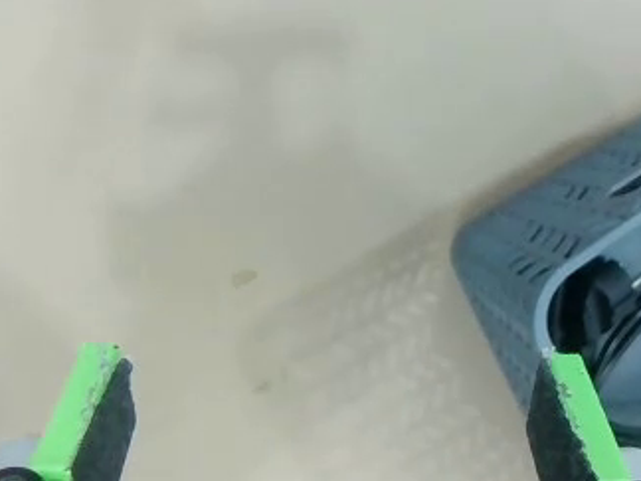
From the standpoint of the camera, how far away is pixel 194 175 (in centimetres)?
34.6

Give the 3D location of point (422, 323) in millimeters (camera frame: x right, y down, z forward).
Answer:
(53, 45, 377)

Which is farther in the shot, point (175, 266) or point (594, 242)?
point (175, 266)

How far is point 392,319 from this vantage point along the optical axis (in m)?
0.38

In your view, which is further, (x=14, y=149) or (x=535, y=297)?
(x=14, y=149)

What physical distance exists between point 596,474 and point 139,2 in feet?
0.99

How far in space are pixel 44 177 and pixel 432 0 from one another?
213 mm

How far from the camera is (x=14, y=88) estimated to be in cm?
32.5

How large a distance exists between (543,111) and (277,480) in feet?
0.81

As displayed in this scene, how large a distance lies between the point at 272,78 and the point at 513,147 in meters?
0.13

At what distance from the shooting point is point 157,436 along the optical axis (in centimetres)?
36.9

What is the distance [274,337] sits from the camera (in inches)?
14.45

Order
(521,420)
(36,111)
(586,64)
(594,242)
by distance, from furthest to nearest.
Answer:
1. (521,420)
2. (586,64)
3. (36,111)
4. (594,242)

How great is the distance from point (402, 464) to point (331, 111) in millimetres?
199

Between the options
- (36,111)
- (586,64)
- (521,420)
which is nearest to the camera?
(36,111)

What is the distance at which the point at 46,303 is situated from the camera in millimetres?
348

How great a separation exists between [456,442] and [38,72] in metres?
0.30

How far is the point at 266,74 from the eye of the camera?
341 mm

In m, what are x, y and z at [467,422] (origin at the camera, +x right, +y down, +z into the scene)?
(0.081, 0.104, 0.394)

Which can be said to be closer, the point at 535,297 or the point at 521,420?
the point at 535,297

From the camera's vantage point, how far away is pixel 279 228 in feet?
1.17

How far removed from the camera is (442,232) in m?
0.37

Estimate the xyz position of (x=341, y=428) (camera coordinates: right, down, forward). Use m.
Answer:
(0.010, 0.102, 0.383)
